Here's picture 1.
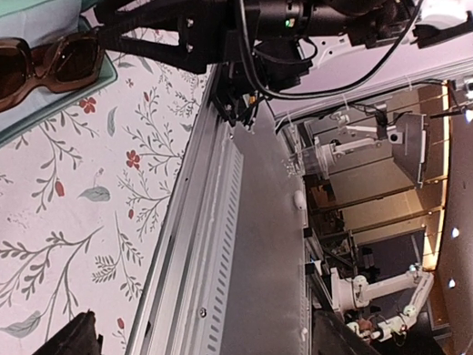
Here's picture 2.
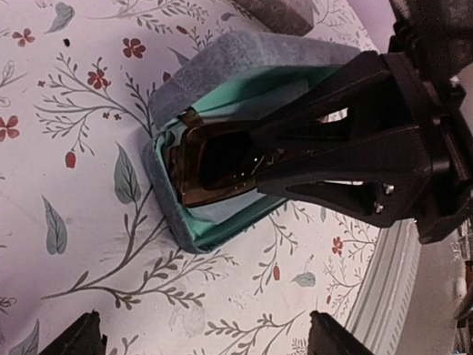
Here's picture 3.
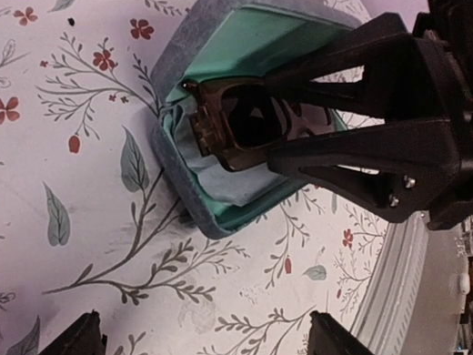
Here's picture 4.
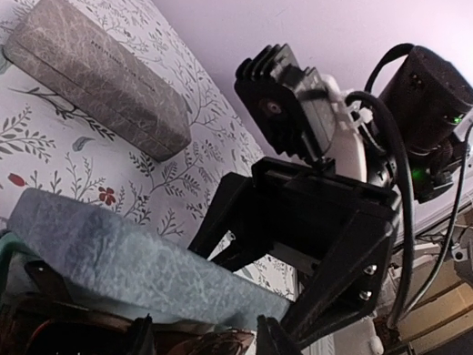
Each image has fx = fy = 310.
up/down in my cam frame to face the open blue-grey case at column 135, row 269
In the picture, up.
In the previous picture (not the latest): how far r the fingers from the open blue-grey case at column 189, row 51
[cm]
Approximately 10.5 cm.
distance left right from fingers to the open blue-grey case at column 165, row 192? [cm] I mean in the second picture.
My estimate is 2.0 cm to the left.
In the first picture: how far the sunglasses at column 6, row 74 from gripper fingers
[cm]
I estimate 16.4 cm.
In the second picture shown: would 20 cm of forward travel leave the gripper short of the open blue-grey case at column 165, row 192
No
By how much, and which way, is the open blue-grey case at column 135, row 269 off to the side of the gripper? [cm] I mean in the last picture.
Something like 1.5 cm to the left.
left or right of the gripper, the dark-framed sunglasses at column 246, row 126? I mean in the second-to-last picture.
For the dark-framed sunglasses at column 246, row 126, it's right.
